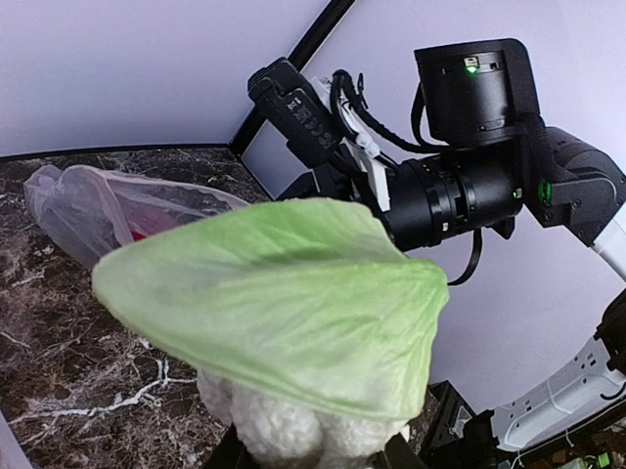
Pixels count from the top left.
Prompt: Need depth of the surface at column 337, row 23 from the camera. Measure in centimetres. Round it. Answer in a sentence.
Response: From the viewpoint of this photo, the surface at column 337, row 23 is 62 cm away.

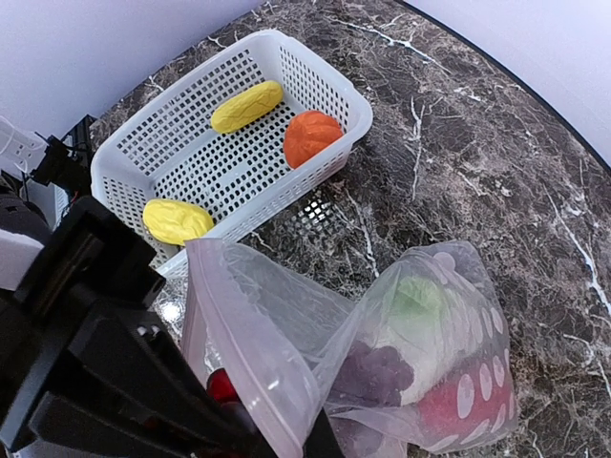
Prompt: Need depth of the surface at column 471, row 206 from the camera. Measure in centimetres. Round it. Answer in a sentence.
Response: From the viewpoint of this photo, the surface at column 471, row 206 is 36 cm away.

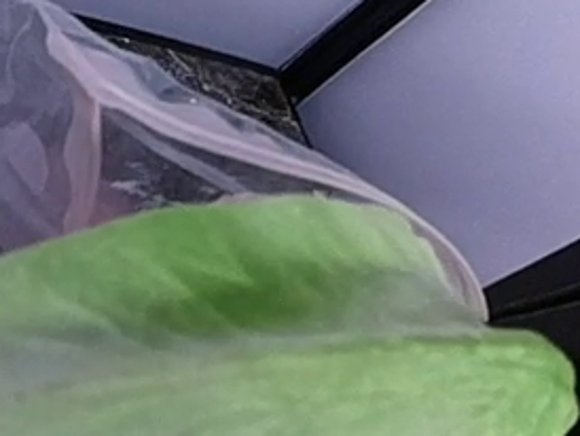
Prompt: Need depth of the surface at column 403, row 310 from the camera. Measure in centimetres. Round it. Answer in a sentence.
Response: From the viewpoint of this photo, the surface at column 403, row 310 is 8 cm away.

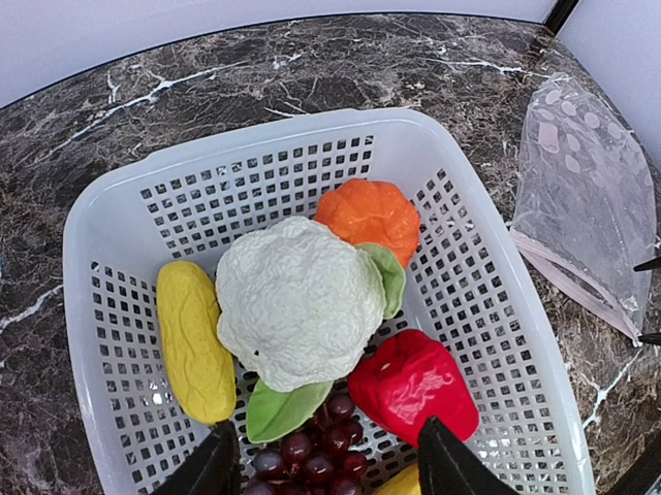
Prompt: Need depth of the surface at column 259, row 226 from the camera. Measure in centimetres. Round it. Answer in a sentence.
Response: From the viewpoint of this photo, the surface at column 259, row 226 is 27 cm away.

